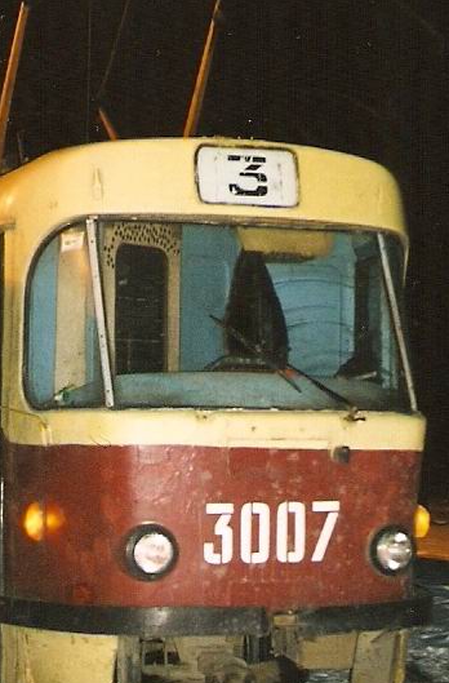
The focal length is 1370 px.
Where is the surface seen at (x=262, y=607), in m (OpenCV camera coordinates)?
(0.16, 1.14, 5.84)

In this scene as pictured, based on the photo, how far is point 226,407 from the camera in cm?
590

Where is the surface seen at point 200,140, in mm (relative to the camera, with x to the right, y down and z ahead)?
(-110, -911, 6248)

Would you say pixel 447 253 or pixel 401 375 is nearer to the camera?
pixel 401 375

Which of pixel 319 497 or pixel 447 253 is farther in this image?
pixel 447 253

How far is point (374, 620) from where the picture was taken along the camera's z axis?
19.9ft

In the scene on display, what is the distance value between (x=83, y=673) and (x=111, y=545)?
59 cm

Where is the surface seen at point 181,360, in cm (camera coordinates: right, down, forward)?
(-19, 9, 604)

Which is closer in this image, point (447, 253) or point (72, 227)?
point (72, 227)

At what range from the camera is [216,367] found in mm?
6028

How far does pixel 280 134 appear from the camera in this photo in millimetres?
21215

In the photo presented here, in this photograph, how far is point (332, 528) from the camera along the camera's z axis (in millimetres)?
5994

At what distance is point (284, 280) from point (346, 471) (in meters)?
0.92

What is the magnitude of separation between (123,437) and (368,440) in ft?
3.69

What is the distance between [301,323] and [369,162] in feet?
3.14

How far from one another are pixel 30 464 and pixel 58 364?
48 centimetres

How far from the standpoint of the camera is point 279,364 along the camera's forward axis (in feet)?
20.1

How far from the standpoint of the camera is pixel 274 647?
6.16 meters

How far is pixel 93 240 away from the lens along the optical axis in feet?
19.7

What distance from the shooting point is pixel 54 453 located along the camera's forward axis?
235 inches

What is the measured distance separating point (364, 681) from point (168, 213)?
234cm
